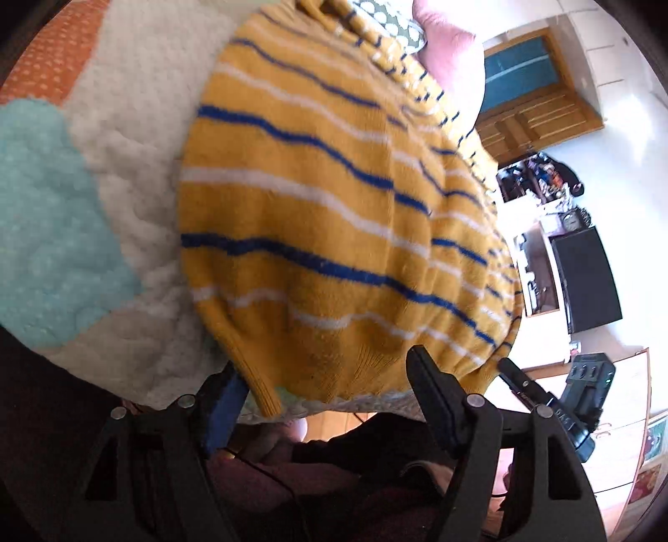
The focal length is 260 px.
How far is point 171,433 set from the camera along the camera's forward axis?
5.3cm

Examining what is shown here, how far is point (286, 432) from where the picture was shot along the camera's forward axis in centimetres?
45.7

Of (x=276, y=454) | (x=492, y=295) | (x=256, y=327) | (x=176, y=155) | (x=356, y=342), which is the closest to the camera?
(x=176, y=155)

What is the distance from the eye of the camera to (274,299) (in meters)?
0.09

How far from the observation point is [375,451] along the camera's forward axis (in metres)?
0.32

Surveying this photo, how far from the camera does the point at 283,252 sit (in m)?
0.08

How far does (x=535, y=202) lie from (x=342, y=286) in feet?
7.57

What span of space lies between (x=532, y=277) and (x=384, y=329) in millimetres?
1733

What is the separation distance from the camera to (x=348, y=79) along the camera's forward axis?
98 mm

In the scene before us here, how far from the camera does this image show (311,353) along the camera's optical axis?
0.10 metres

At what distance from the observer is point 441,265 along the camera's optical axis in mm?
136

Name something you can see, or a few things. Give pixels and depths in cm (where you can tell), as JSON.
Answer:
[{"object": "quilted bed cover", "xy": [138, 124], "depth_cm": 5.1}, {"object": "yellow sweater", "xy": [317, 217], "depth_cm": 8.4}, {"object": "wooden door", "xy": [530, 84]}, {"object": "dark screen", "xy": [585, 279]}]

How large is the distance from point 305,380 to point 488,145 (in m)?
3.15

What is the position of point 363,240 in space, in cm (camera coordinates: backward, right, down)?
(-9.8, 1.2, -1.6)

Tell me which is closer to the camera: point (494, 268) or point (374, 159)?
point (374, 159)

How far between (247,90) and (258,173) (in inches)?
1.39

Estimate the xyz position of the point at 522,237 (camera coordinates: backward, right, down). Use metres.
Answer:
(-1.417, 1.341, -0.304)

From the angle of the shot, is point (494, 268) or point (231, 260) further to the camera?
point (494, 268)
